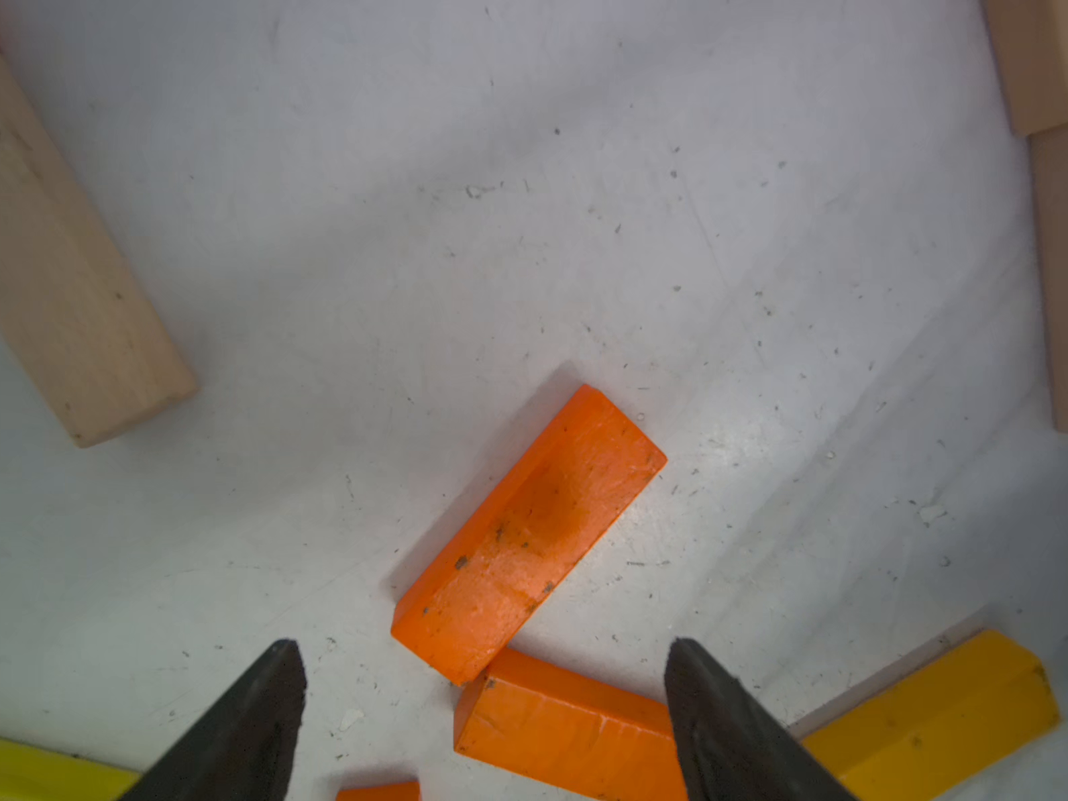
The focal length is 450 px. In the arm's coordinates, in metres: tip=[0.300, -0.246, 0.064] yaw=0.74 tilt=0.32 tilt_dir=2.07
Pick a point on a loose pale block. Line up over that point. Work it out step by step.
Loose pale block: pixel (17, 236)
Spot straight below the gripper: (464, 574)
Error right in the image ~ -0.107 m
Error up in the image ~ 0.085 m
Image right, in the arm's axes = (cos(yaw), sin(yaw)) = (cos(0.74), sin(0.74)) = (0.738, 0.674)
Image up, in the arm's axes = (-sin(yaw), cos(yaw)) = (-0.674, 0.738)
Move = error right * image right + error up * image up = -0.107 * (0.738, 0.674) + 0.085 * (-0.674, 0.738) = (-0.136, -0.009) m
New position = tip + move = (0.300, -0.246) + (-0.136, -0.009) = (0.164, -0.255) m
Length of the move = sqrt((-0.136)**2 + (-0.009)**2) = 0.136 m
Lined up before moving (within 0.02 m)? 0.136 >= 0.02, so no
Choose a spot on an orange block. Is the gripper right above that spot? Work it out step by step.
Orange block: pixel (567, 740)
Spot straight below the gripper: (464, 574)
Error right in the image ~ 0.031 m
Error up in the image ~ -0.054 m
Image right, in the arm's axes = (cos(yaw), sin(yaw)) = (cos(0.74), sin(0.74)) = (0.738, 0.674)
Image up, in the arm's axes = (-sin(yaw), cos(yaw)) = (-0.674, 0.738)
Move = error right * image right + error up * image up = 0.031 * (0.738, 0.674) + (-0.054) * (-0.674, 0.738) = (0.059, -0.019) m
New position = tip + move = (0.300, -0.246) + (0.059, -0.019) = (0.359, -0.265) m
Length of the move = sqrt(0.059**2 + (-0.019)**2) = 0.062 m
Lined up (within 0.02 m)? 0.062 >= 0.02, so no
